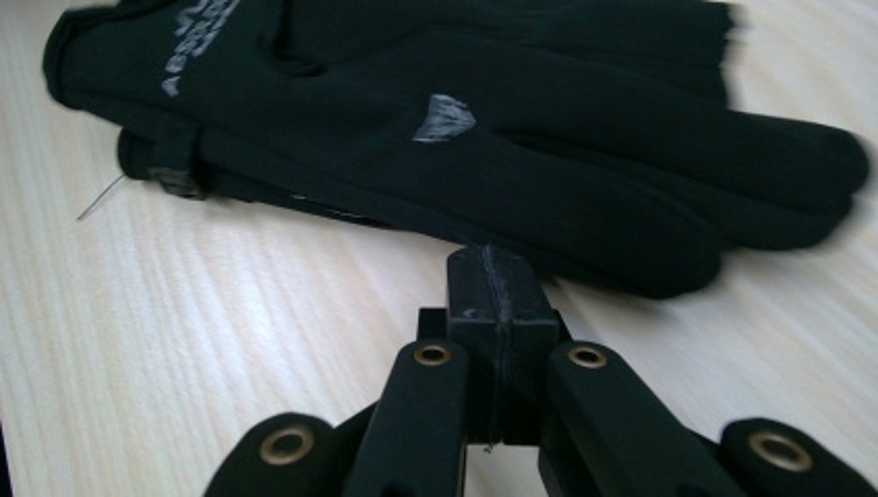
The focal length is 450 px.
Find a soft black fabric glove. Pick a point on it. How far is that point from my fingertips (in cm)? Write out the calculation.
Where the fingertips would meet: pixel (473, 274), depth: about 11.2 cm
Soft black fabric glove: pixel (473, 137), depth: about 10.1 cm
Forward = object depth - fingertip depth = 10.1 - 11.2 = -1.1 cm
Right of the fingertips: about -0.1 cm
Down from the fingertips: about -3.1 cm
Distance = sqrt(forward^2 + right^2 + down^2) = sqrt((-1.1)^2 + (-0.1)^2 + (-3.1)^2) = 3.3 cm
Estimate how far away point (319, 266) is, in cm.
13.4
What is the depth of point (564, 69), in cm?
10.3
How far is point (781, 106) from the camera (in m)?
0.138
